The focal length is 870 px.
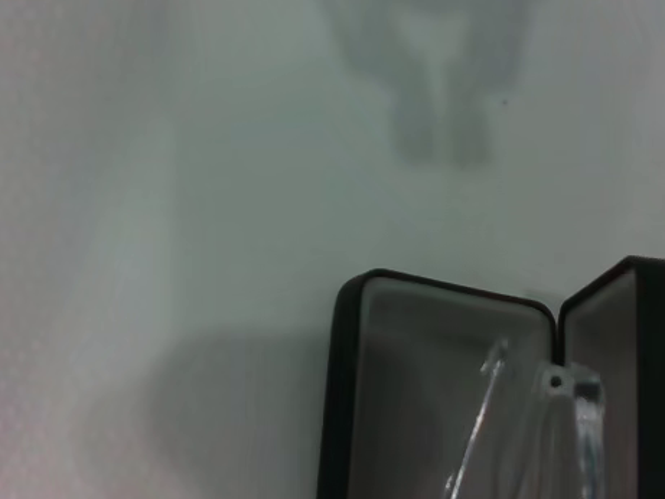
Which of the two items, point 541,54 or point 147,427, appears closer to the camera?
point 147,427

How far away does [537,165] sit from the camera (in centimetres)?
29.0

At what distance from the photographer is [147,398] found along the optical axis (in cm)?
22.2

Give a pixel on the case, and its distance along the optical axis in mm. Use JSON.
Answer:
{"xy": [348, 450], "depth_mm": 228}

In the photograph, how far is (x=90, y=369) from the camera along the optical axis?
21.7 cm

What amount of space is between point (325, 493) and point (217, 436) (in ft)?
0.105

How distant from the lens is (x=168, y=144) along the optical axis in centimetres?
23.6

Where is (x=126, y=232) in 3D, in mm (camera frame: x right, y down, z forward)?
(-54, -4, 227)

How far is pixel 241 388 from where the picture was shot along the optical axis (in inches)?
9.17

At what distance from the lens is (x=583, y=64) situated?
30.9 cm

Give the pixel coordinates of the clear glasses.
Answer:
(485,442)

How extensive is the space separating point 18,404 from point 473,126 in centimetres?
16.0

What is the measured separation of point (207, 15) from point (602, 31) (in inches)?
5.96

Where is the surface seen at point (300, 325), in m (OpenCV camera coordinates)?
(-0.009, 0.021, 0.243)

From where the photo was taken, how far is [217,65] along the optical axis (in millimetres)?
246

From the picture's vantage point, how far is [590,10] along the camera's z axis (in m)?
0.317

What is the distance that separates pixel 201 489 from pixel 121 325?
46 mm

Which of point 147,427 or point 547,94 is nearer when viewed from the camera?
point 147,427
